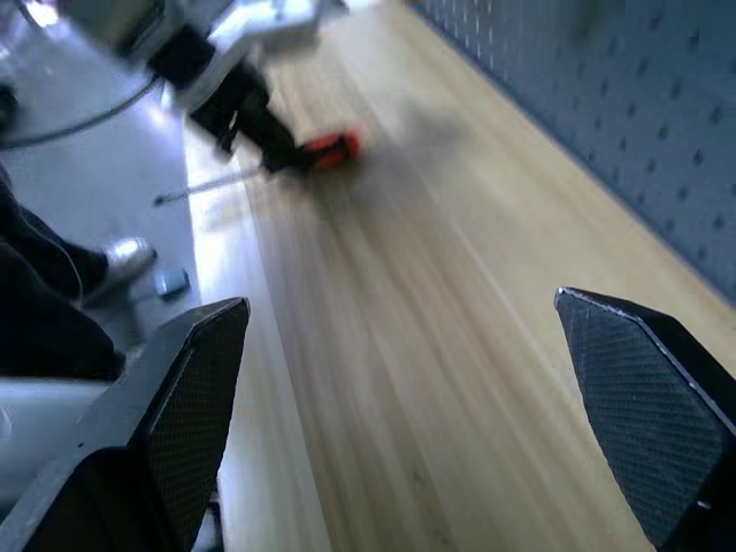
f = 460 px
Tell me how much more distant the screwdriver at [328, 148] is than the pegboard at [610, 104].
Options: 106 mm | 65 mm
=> 106 mm
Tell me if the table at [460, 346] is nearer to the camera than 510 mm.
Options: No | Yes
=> Yes
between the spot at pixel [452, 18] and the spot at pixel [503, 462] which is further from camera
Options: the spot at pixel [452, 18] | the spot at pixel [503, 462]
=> the spot at pixel [452, 18]
